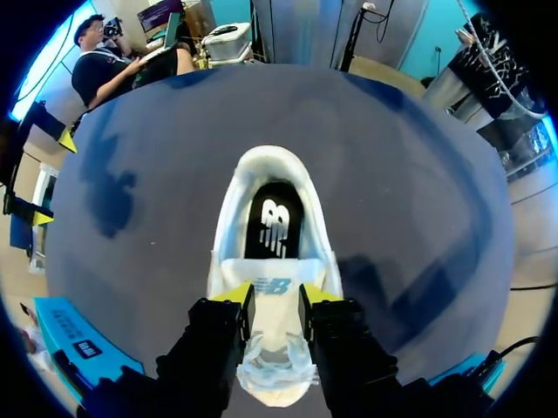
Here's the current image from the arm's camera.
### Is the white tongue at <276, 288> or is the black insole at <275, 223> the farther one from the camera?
The black insole

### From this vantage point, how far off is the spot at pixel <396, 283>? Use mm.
205 millimeters

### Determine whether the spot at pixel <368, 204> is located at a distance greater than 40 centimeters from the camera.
No

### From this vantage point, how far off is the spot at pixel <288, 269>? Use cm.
11.6 centimeters

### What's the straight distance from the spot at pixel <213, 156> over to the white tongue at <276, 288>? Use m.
0.219 meters

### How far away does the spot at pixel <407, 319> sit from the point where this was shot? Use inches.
7.5 inches

